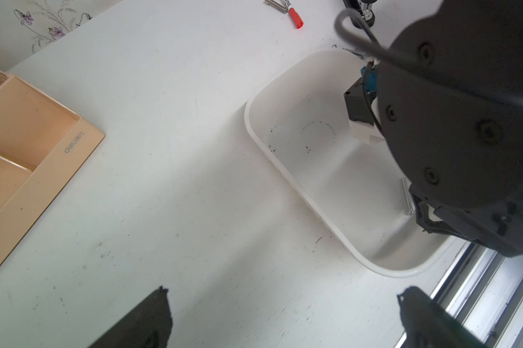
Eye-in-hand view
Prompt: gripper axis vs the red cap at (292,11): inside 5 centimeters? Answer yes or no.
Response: No

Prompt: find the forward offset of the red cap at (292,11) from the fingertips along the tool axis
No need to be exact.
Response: 42 centimeters

